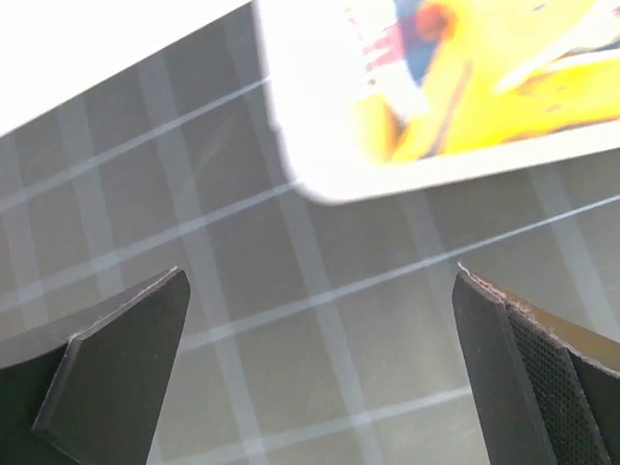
Question: Estimate the camera's range to pixel (79, 197).
(a) 347 millimeters
(b) 509 millimeters
(c) 746 millimeters
Answer: b

Question: Depth reading at pixel (78, 447)?
(a) 130 millimeters
(b) 88 millimeters
Answer: b

Question: Give the depth of pixel (592, 207) relative to the camera.
(a) 359 millimeters
(b) 716 millimeters
Answer: a

Question: I'd like the distance from the camera to pixel (184, 70).
(a) 998 millimeters
(b) 483 millimeters
Answer: b

Question: Can you tell how far pixel (162, 143) is from the camera?
(a) 228 millimeters
(b) 108 millimeters
(c) 51 millimeters
(d) 482 millimeters
Answer: d

Question: Find the depth of pixel (546, 23).
(a) 684 millimeters
(b) 312 millimeters
Answer: b

